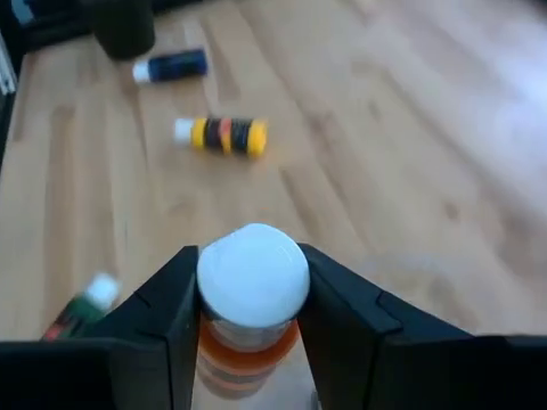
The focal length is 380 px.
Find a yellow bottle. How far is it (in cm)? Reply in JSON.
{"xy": [229, 136], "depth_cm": 39.1}
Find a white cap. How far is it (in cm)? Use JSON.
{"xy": [252, 271], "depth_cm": 9.1}
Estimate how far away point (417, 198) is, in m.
0.341
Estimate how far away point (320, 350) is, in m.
0.090
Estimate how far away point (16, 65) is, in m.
0.611
